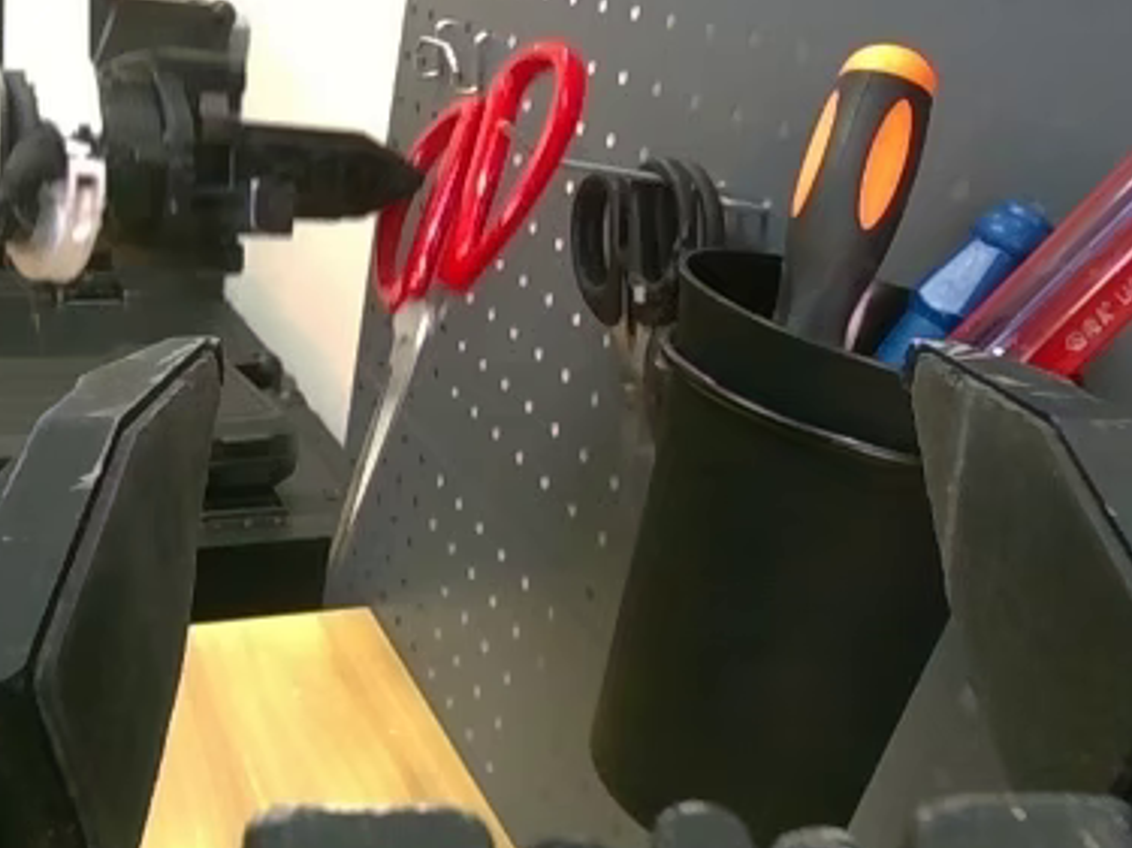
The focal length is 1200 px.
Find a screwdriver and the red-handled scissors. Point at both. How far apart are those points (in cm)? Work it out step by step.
Screwdriver: at (864, 146), depth ≈ 26.7 cm
Red-handled scissors: at (463, 155), depth ≈ 35.8 cm
Offset in the image plane ≈ 9.1 cm
Depth offset = 35.8 - 26.7 = 9.1 cm
Straight-line distance = √(offset in the image plane² + depth offset²) = √(9.1² + 9.1²) = 12.9 cm
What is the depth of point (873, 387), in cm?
21.3
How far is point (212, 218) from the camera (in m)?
0.35
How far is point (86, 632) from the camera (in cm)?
8.6
